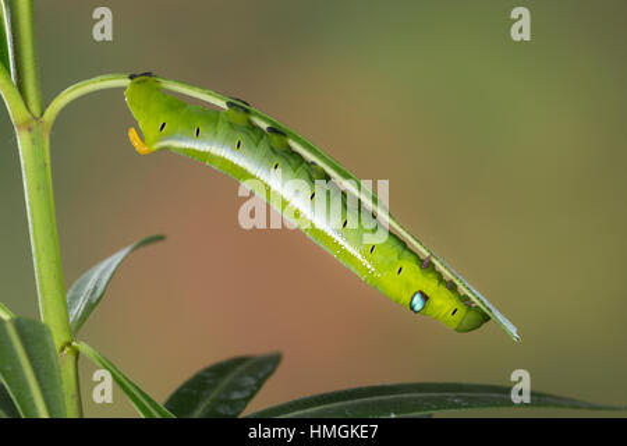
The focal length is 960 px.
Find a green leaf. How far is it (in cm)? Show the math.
Pixel: (223, 388)
Endpoints: (172, 411), (280, 358)
Apparent size = √((280 - 172)² + (411 - 358)²) = 120 px
True size ≈ 2.3 cm
Distance from the camera = focal length · true size / apparent size = 960 · 2.3 / 120 = 18.4 cm
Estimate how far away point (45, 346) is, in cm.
13.7
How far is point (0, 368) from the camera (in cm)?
13.7
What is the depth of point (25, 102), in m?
0.143
